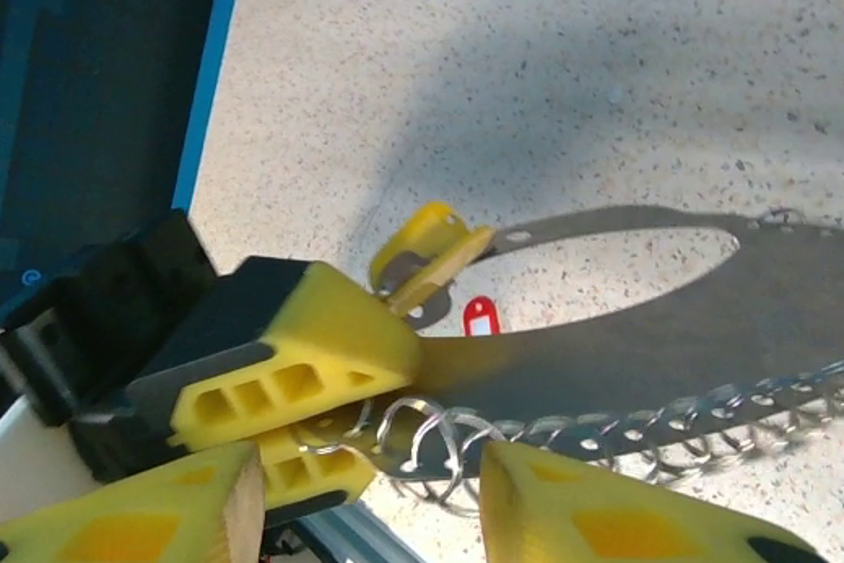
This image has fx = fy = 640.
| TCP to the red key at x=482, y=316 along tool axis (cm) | 24.1 |
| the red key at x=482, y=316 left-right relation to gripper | right |
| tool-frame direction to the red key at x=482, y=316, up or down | down |
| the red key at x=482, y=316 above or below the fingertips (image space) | above |
